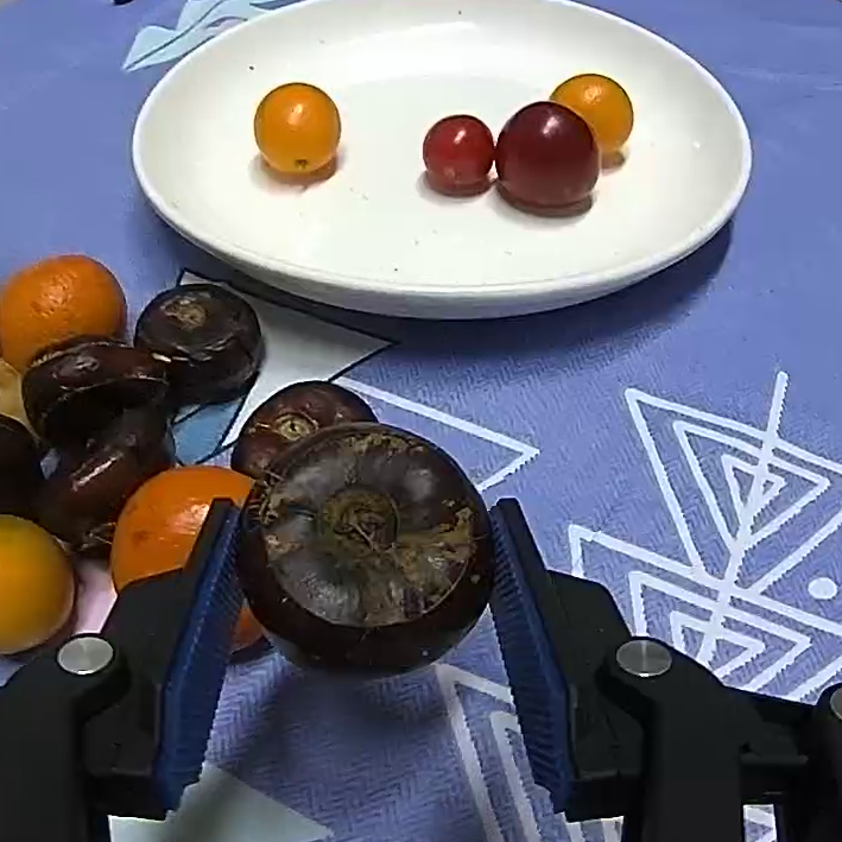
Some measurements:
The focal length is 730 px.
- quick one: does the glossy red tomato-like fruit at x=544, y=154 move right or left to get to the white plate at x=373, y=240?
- Left
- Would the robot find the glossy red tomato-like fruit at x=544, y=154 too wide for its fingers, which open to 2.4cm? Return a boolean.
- True
